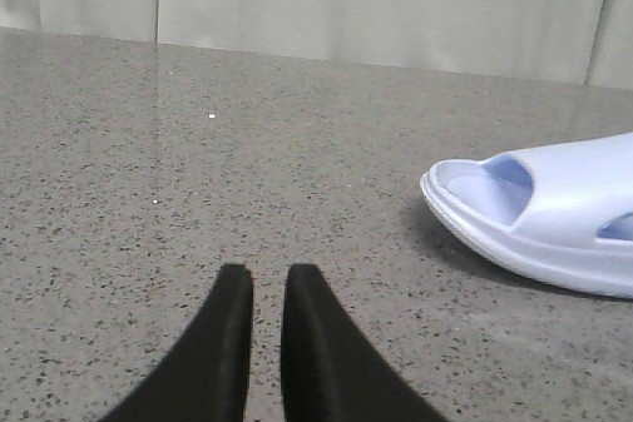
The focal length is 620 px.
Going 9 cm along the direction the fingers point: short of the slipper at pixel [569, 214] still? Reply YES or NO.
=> YES
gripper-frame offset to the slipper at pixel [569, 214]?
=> right by 13.7 cm / down by 6.1 cm / forward by 15.1 cm
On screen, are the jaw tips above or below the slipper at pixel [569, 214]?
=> below
